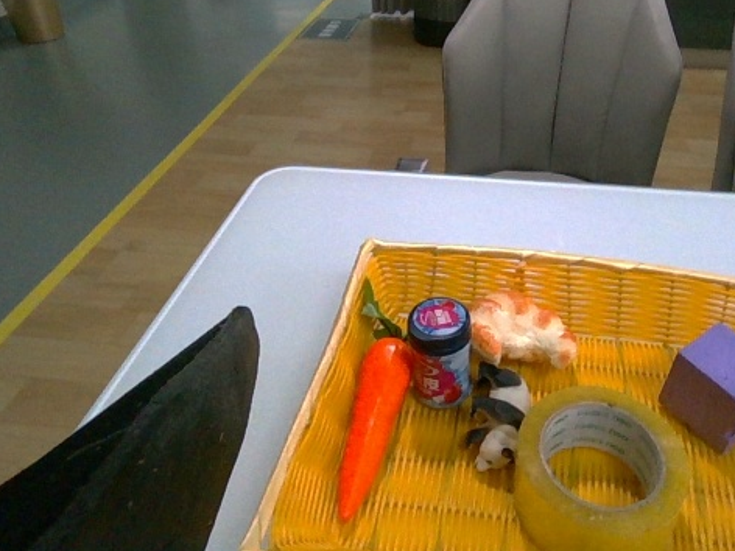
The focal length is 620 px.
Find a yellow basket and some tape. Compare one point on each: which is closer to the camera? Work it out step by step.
Yellow basket: at (433, 512), depth: about 41.5 cm
Tape: at (581, 533), depth: about 36.3 cm
Comparison: 36.3 < 41.5
Answer: tape
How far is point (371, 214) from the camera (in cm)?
75.6
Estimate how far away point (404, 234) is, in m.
0.722
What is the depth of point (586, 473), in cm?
44.4
